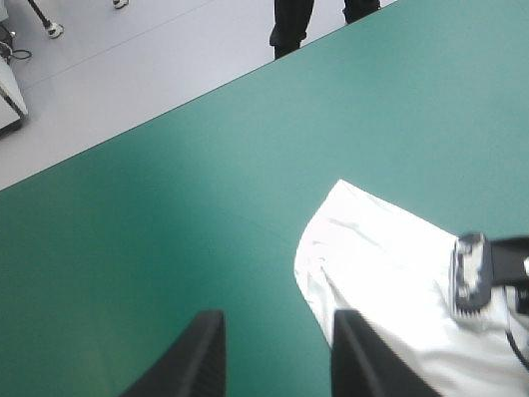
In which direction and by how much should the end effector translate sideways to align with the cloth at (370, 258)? 10.3 cm right
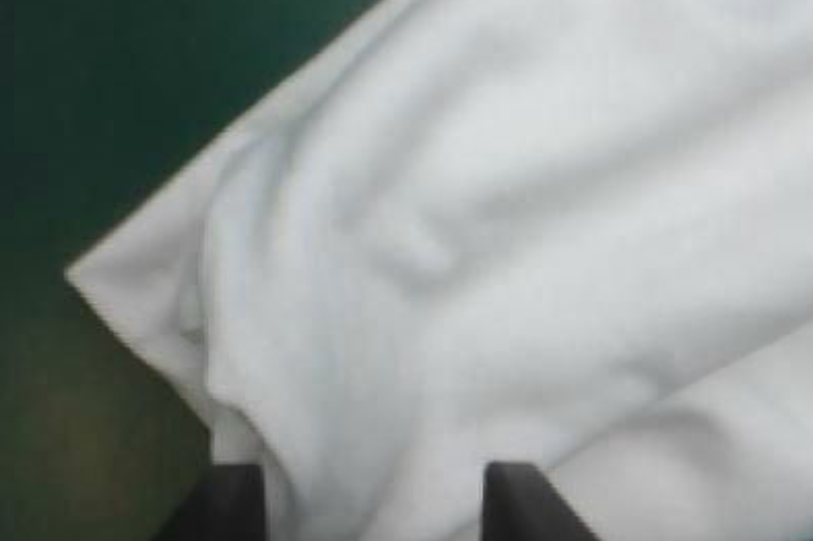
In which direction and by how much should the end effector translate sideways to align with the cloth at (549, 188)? 3.1 cm right
